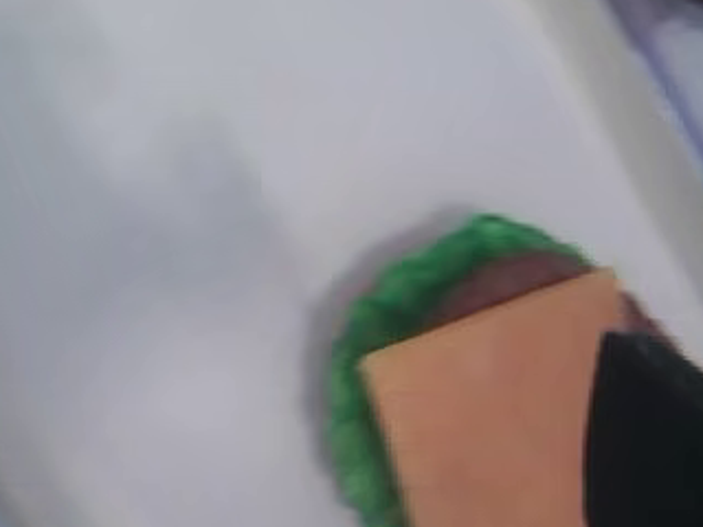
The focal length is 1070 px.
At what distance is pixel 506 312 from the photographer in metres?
0.300

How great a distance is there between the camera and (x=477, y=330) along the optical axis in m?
0.297

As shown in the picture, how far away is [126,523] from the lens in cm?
31.1

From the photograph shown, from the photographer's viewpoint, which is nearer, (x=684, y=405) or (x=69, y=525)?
(x=684, y=405)

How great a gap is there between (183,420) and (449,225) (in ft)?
0.343

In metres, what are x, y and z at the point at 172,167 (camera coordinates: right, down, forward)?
(-0.052, -0.028, 0.312)

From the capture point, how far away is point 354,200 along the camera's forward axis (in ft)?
1.105

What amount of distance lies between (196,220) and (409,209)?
0.071 metres

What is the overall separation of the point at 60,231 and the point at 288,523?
0.111 metres

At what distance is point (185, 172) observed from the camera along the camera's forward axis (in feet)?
1.030

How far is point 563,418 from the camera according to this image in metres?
0.308

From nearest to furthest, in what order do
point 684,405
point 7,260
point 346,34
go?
point 684,405
point 7,260
point 346,34

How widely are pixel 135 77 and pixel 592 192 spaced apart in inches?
6.42

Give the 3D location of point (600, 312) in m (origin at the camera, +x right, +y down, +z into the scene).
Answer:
(0.070, 0.013, 0.315)

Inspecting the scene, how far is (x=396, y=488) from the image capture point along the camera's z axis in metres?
0.317

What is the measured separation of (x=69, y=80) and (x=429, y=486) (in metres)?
0.148

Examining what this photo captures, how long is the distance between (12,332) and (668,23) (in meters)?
0.251

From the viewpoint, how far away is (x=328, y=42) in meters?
0.331

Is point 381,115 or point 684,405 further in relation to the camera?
point 381,115

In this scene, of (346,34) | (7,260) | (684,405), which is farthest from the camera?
(346,34)

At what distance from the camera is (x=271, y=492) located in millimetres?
330

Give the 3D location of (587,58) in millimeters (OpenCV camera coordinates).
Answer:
(79, -69, 365)
